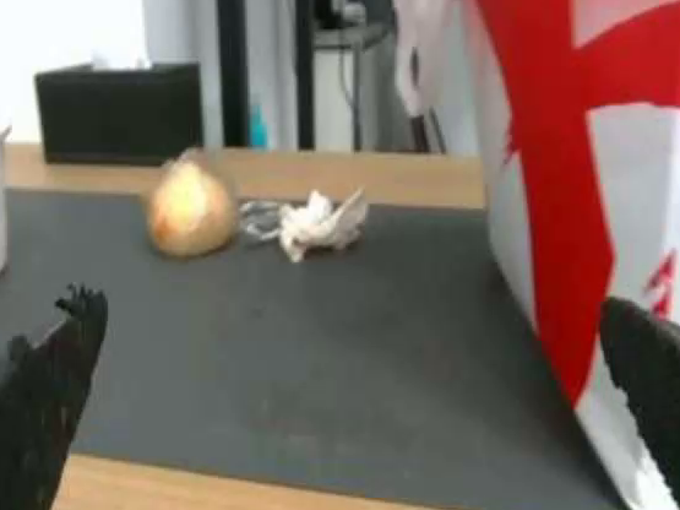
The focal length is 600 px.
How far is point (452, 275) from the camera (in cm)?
49.6
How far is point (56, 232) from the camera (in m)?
0.616
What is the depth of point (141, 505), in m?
0.298
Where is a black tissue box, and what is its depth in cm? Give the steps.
Pixel: (104, 117)
Edges: (40, 115), (201, 113)
Apparent size = sqrt((201 - 40)^2 + (115 - 113)^2) = 161 px
Real size ≈ 22.8 cm
Distance = focal length * real size / apparent size = 600 * 22.8 / 161 = 85.0 cm
